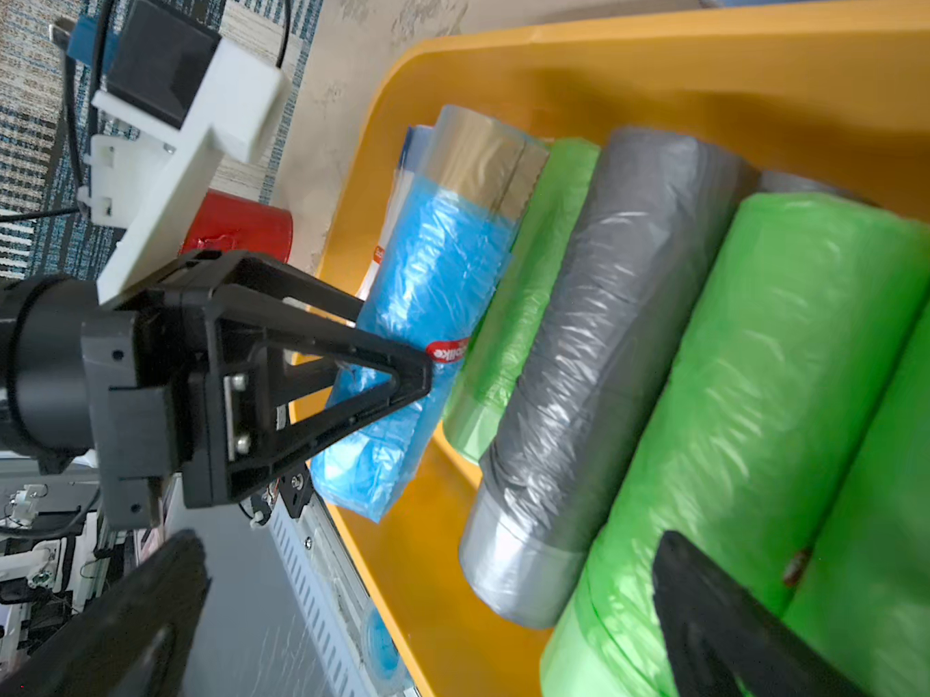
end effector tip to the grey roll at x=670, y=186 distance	10.9 centimeters.
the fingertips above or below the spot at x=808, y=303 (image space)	Below.
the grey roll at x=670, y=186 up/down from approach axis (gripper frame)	5.4 centimeters up.
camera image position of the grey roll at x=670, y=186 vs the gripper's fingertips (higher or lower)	Higher.
